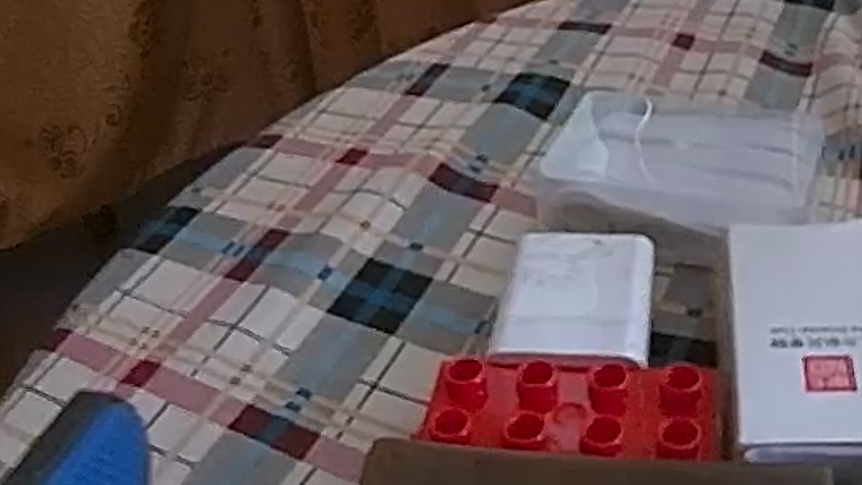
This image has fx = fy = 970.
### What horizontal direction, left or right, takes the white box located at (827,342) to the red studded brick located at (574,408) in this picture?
Left.

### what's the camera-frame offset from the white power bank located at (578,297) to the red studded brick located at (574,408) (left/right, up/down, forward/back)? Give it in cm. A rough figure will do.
Left 0 cm, down 2 cm, back 3 cm.

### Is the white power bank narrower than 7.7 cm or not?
Yep.

